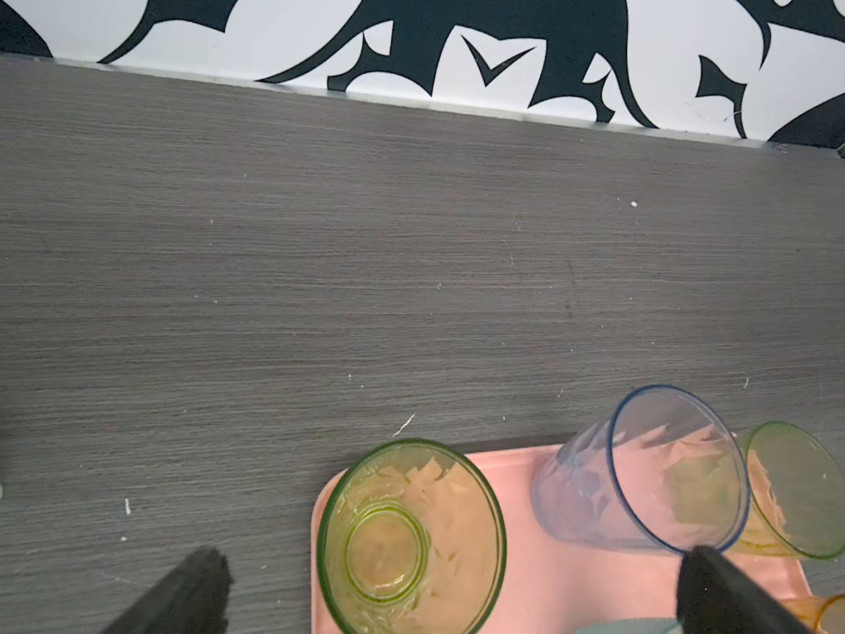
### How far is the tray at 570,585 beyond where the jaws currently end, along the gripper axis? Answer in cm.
About 16.2 centimetres.

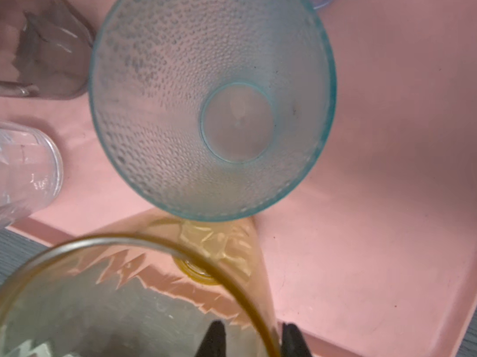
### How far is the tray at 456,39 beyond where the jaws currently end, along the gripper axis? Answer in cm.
About 15.3 centimetres.

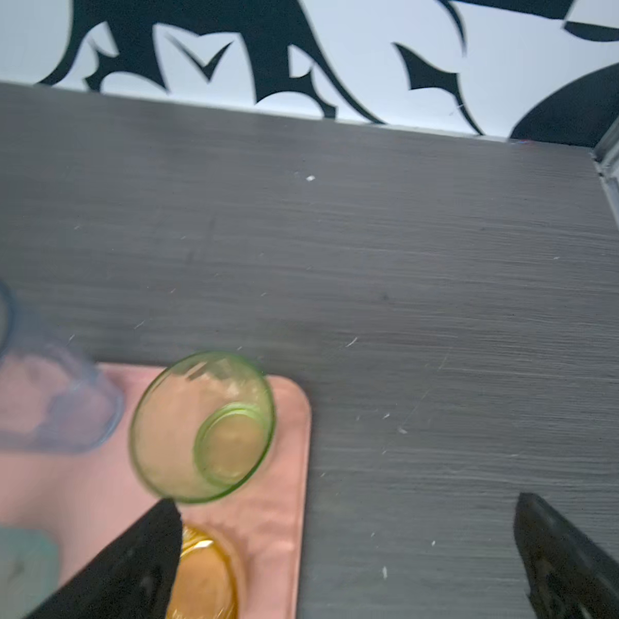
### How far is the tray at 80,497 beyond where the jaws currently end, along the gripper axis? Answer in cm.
About 11.6 centimetres.

